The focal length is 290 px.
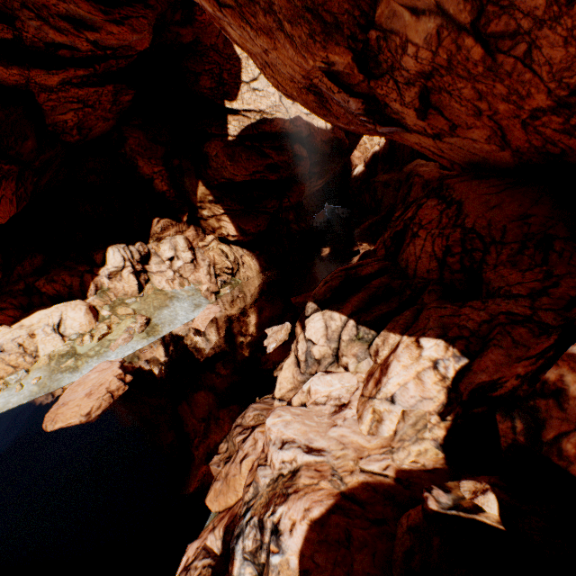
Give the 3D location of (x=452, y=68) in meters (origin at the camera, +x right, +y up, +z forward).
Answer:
(3.83, 5.12, 6.72)

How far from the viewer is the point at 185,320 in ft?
78.9

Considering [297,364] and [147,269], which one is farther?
[147,269]

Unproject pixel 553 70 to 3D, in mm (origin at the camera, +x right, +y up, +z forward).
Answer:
(4789, 3927, 5203)

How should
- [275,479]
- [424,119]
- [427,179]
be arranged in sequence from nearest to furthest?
1. [275,479]
2. [424,119]
3. [427,179]

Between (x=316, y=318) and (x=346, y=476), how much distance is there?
5.55m

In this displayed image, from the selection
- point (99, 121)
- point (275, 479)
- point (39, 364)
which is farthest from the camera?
point (99, 121)

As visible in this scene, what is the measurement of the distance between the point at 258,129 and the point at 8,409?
27641 millimetres

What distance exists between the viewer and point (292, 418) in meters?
7.90

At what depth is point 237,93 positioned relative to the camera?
84.4 ft

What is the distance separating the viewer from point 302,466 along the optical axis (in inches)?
243

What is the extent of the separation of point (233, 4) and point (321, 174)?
86.8ft

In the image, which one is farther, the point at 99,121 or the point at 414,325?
the point at 99,121

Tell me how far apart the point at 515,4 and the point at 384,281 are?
23.2 feet

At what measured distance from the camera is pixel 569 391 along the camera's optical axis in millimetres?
3816

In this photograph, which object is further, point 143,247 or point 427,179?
point 427,179

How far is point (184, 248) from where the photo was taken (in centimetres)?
2595

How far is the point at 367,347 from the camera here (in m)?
9.77

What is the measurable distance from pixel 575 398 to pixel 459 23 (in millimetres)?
6990

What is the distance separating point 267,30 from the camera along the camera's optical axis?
10273 millimetres

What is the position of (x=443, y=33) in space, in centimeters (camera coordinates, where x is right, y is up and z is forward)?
(336, 550, 623)

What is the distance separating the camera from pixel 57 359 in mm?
20109

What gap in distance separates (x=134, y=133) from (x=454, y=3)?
27.1 metres
